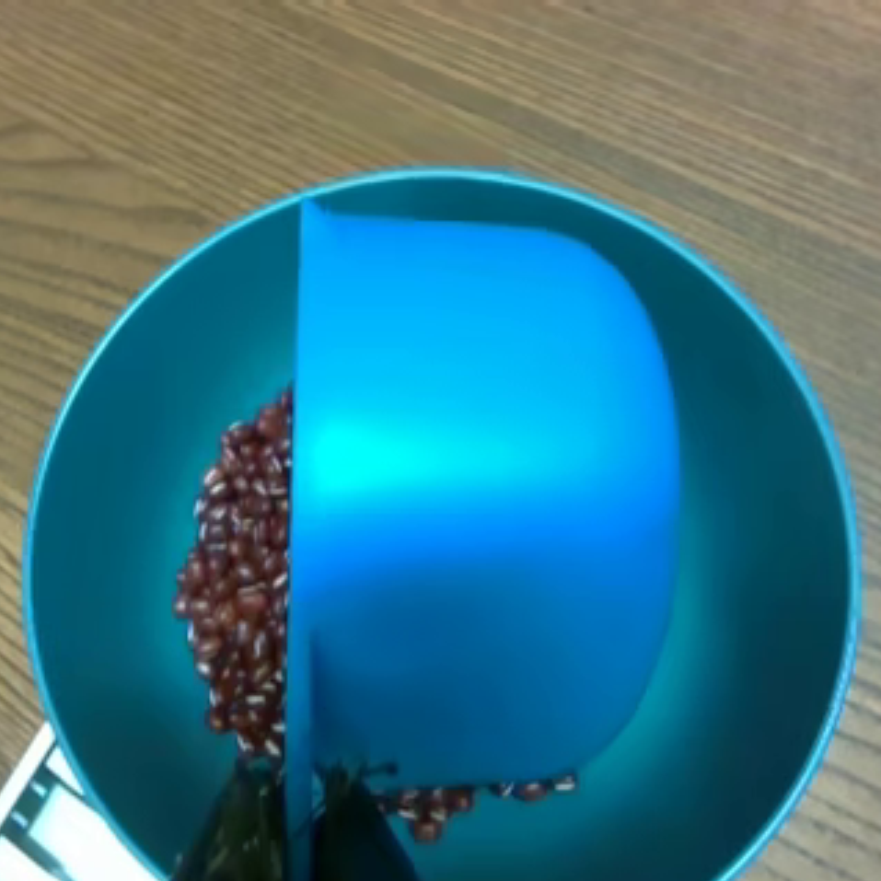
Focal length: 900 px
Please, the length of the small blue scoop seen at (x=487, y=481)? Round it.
I'd put the small blue scoop seen at (x=487, y=481) at 7 cm.
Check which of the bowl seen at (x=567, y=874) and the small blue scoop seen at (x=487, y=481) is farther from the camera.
The farther one is the bowl.
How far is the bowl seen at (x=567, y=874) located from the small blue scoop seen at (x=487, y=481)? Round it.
approx 13 cm
